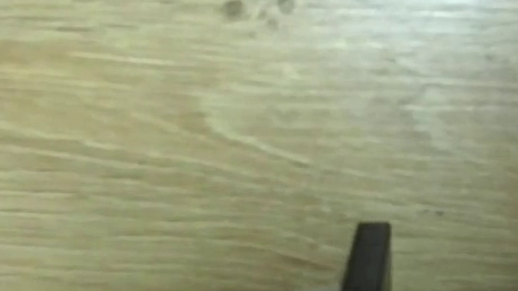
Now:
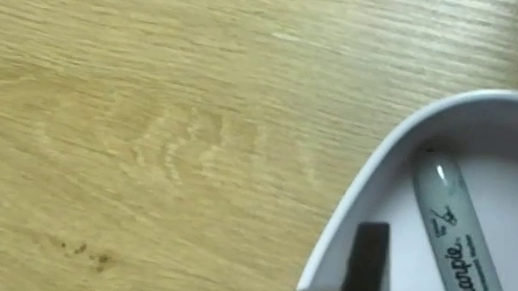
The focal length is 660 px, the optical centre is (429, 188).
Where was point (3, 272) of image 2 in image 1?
out of view
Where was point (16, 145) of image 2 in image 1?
out of view
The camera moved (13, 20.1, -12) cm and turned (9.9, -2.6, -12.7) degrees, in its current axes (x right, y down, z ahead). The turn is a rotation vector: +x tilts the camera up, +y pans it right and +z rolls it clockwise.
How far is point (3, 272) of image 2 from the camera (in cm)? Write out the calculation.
In image 1: out of view, so can't triangulate
Depth by eye ≈ 28.4 cm
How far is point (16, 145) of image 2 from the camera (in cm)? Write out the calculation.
In image 1: out of view, so can't triangulate
Depth by eye ≈ 28.2 cm
